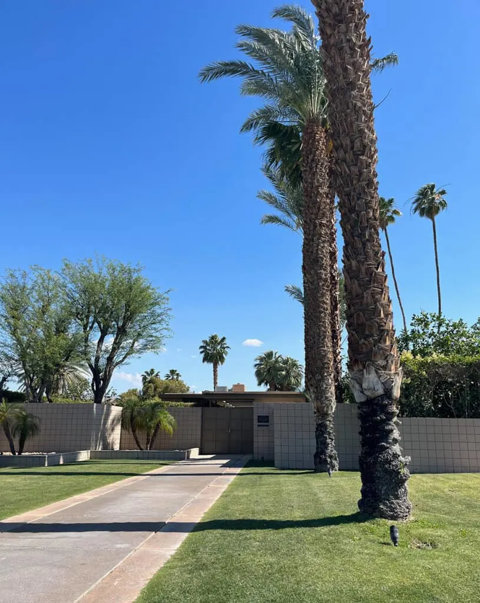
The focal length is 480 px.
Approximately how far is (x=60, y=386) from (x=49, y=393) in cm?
934

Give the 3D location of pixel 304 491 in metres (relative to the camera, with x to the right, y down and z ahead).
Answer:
(1.32, 3.86, 9.82)

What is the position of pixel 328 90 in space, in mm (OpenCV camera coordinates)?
(1500, -3574, 8203)

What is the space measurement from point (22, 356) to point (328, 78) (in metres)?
20.2

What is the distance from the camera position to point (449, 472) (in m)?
14.0

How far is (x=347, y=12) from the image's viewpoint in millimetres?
8070

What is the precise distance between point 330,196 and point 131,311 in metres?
13.0

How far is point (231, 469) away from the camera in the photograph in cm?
1557

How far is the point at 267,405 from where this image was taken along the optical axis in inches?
742

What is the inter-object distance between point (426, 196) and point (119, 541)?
118ft

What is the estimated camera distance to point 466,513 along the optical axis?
7.21 metres

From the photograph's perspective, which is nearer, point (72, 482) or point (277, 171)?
point (72, 482)

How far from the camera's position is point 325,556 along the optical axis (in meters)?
5.04

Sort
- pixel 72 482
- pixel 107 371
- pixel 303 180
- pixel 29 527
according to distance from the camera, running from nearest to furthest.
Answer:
pixel 29 527, pixel 72 482, pixel 303 180, pixel 107 371

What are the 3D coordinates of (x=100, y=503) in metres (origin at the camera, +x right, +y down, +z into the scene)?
(-2.62, 3.79, 9.06)

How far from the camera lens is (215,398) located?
25.9 metres

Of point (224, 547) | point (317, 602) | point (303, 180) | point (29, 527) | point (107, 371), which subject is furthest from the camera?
point (107, 371)

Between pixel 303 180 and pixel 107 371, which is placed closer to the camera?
pixel 303 180

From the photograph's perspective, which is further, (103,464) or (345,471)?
(103,464)

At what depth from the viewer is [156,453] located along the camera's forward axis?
19859 mm

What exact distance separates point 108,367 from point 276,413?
492 inches

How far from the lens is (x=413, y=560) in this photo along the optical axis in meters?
4.82

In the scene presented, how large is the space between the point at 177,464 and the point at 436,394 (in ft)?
30.5
